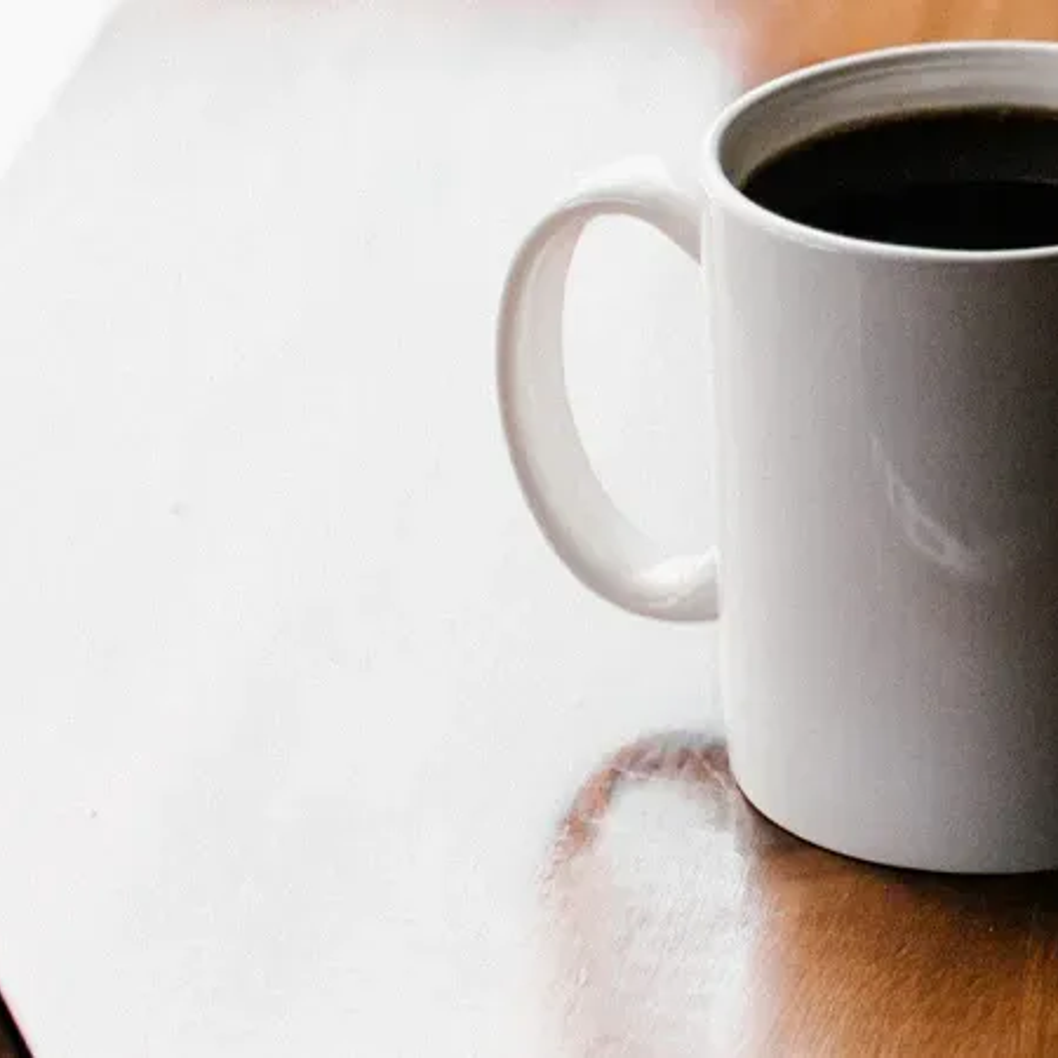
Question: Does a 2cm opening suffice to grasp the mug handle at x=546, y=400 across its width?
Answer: no

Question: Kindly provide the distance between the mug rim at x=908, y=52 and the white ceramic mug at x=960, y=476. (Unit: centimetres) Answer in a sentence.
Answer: From the mug rim at x=908, y=52 to the white ceramic mug at x=960, y=476 it is 6.8cm.

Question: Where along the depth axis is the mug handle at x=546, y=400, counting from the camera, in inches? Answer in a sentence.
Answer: Measured from the camera, the mug handle at x=546, y=400 is 22.8in away.

